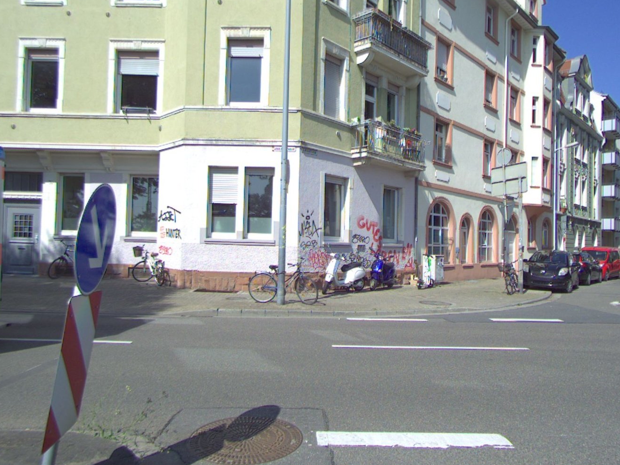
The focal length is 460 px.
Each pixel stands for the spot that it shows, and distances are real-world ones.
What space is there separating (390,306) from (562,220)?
27.4 meters

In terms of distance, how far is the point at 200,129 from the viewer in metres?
13.5

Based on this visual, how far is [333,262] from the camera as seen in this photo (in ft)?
44.2

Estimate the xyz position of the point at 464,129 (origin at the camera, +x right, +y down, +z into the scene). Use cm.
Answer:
(715, -456, 2128)

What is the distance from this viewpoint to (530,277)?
1731 cm

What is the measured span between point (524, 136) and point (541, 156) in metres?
1.93

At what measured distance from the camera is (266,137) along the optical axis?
43.6ft

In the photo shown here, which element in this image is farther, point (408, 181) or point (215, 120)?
point (408, 181)

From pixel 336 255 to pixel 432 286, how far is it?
4.10m

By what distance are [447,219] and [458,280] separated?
2.90m

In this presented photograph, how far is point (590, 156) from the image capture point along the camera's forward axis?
39.4 meters

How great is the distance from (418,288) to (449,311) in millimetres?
4266

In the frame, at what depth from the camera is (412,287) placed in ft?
49.2

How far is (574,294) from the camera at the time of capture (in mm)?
14951

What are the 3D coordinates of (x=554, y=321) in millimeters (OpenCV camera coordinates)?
(4969, 1739, 9398)

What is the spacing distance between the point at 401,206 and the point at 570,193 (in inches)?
915

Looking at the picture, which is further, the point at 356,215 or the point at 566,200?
the point at 566,200

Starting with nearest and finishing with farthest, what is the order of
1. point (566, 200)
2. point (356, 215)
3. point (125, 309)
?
point (125, 309)
point (356, 215)
point (566, 200)

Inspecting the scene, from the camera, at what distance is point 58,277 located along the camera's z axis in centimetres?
231

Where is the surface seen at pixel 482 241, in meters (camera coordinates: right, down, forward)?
(8.71, 0.43, 23.30)

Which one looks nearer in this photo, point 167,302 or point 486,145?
point 167,302

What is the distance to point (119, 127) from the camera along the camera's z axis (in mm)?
14617

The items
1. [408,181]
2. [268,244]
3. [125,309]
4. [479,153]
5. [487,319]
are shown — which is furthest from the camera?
[479,153]
